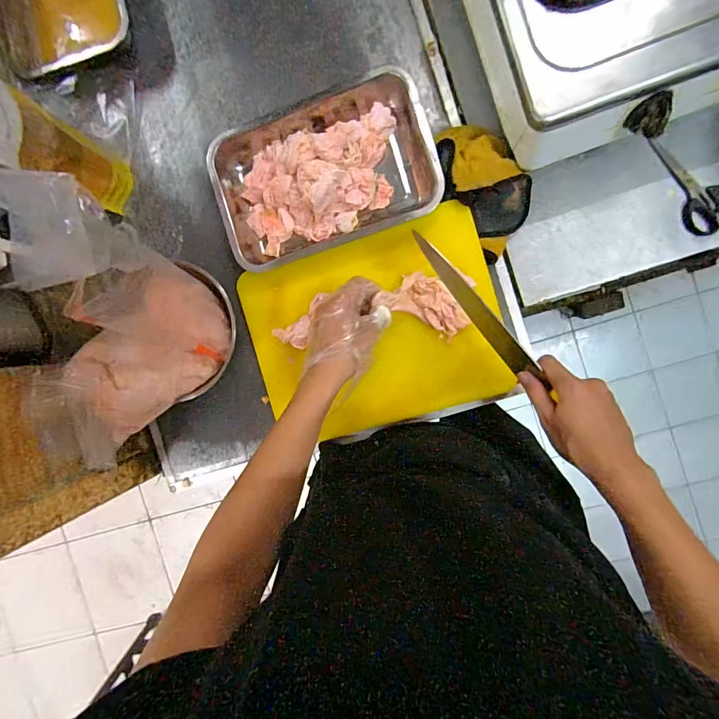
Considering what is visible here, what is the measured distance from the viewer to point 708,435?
127.1 centimetres

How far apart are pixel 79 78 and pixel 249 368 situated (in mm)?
532

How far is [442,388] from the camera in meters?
0.550

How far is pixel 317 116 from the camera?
1.809ft

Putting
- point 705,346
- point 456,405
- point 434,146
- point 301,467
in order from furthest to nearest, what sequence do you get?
point 705,346 > point 456,405 > point 434,146 > point 301,467

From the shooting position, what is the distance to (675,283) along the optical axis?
122.5 centimetres

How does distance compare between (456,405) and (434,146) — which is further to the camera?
(456,405)

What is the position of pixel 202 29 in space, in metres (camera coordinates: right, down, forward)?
(-0.239, -0.504, 0.573)

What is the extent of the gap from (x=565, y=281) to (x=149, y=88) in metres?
0.701

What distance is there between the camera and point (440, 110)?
533 millimetres

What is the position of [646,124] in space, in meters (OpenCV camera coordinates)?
(0.333, -0.272, 0.435)

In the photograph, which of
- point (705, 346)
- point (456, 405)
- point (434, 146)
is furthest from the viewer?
point (705, 346)

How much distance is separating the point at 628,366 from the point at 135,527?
197.0 centimetres

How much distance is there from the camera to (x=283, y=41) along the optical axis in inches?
22.19

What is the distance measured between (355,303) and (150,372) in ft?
0.966

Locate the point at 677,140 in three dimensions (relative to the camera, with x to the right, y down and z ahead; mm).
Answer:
(412, -284, 486)

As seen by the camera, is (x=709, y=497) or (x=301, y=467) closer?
(x=301, y=467)

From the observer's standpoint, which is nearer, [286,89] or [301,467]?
[301,467]

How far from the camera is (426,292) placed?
1.692 ft

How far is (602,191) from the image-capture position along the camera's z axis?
509 mm

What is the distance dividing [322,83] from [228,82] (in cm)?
14.5

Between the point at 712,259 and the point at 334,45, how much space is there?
1.321 m

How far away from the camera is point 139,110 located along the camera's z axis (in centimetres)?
59.6
